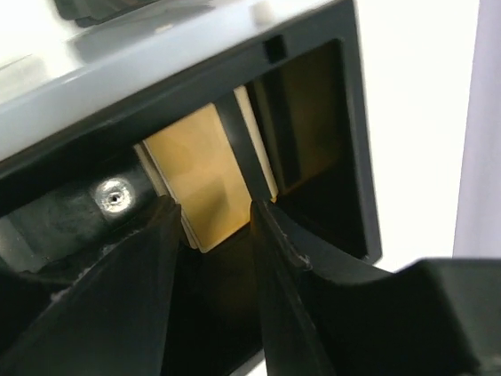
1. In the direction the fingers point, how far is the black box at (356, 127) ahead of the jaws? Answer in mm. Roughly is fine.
8mm
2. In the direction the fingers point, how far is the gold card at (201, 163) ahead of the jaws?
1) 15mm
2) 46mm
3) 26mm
3
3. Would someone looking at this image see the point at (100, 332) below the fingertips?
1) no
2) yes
2
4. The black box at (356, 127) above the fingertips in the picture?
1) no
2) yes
2
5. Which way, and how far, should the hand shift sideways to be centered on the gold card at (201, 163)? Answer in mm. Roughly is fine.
left: 8mm
